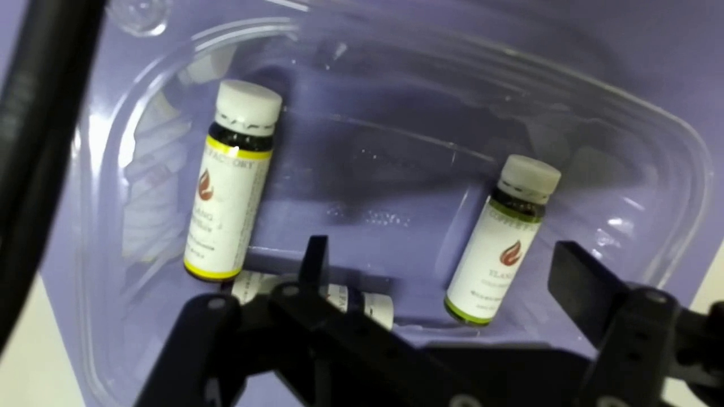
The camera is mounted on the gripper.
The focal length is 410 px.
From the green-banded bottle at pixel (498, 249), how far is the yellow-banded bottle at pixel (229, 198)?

0.111 m.

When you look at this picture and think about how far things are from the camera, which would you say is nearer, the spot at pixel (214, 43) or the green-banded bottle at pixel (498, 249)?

The spot at pixel (214, 43).

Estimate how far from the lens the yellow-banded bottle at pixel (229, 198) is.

0.158 m.

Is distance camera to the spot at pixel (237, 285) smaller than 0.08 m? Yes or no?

No.

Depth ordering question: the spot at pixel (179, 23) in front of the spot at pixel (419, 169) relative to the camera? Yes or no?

Yes.

